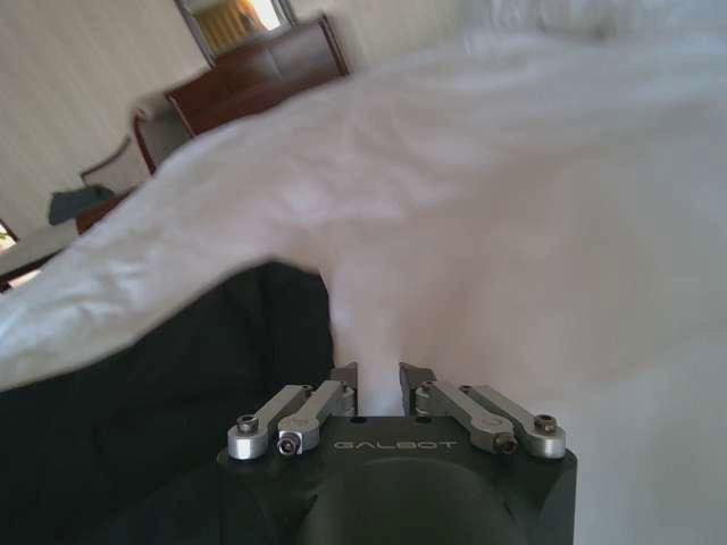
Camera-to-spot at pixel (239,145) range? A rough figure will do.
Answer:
approx. 41 inches
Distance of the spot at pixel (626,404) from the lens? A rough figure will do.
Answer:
approx. 6 inches
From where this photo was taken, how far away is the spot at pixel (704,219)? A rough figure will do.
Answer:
approx. 9 inches
